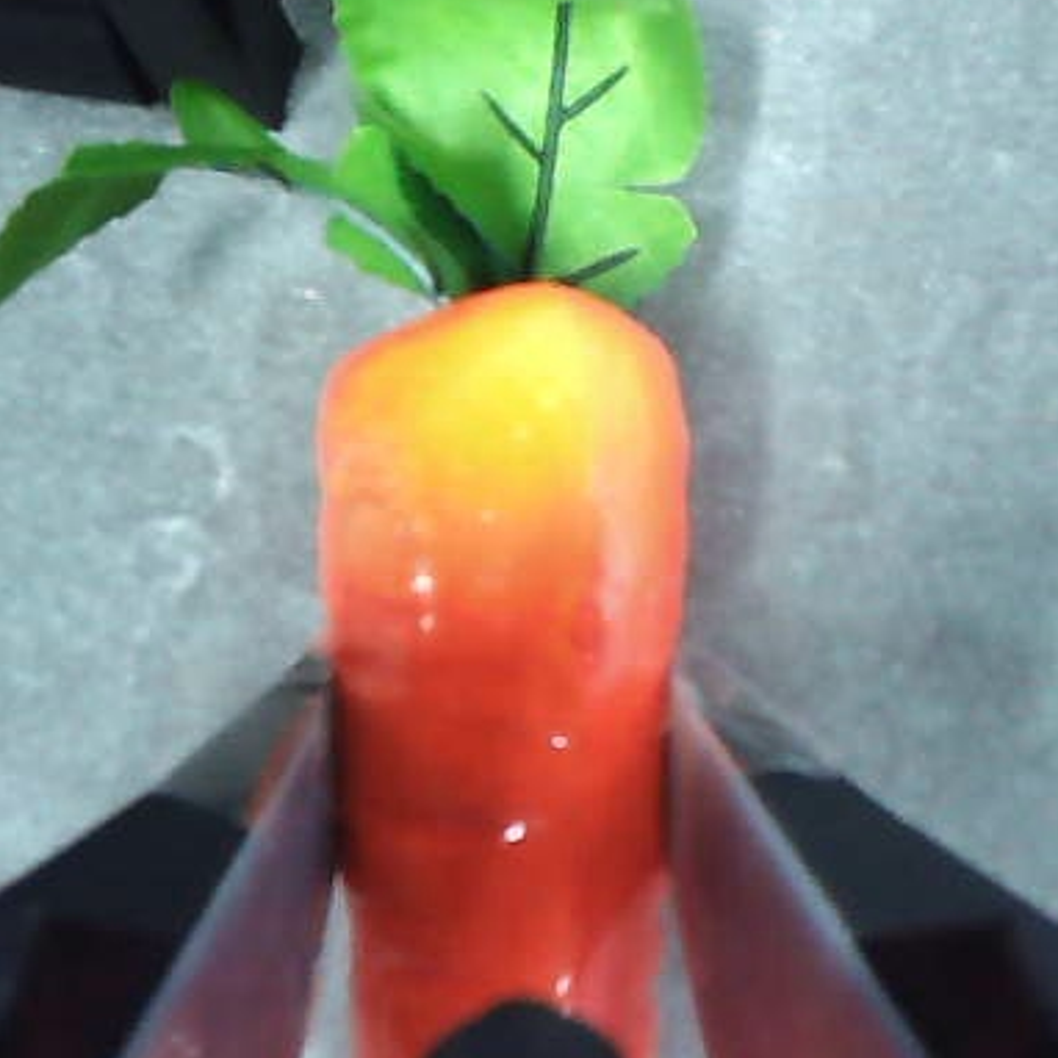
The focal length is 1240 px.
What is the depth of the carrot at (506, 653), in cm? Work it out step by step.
Physical size ≈ 6.6 cm
Edge pixels: (499, 290), (514, 999)
Apparent size = √((514 − 499)² + (999 − 290)²) = 709 px
Distance = focal length × physical size ÷ apparent size = 1240 × 6.6 ÷ 709 = 11.5 cm
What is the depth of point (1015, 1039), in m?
0.069
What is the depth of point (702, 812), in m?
0.110
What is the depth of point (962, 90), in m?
0.158
